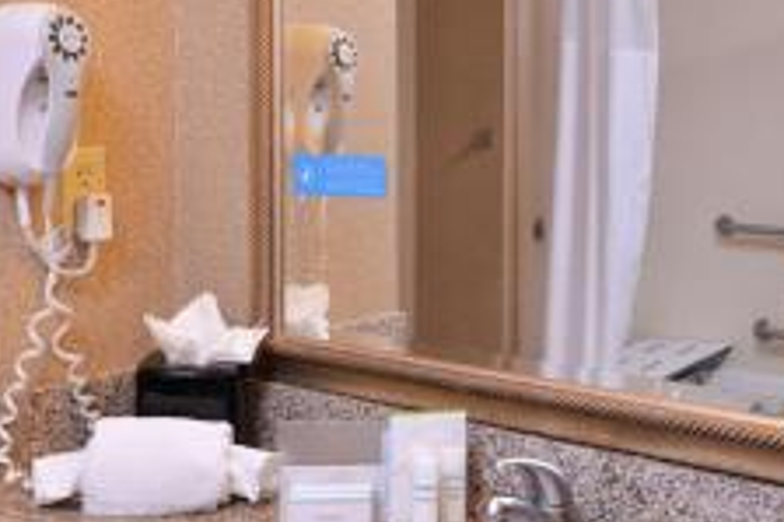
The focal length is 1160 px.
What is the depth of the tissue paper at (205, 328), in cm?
145.7
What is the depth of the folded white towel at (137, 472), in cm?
131.1
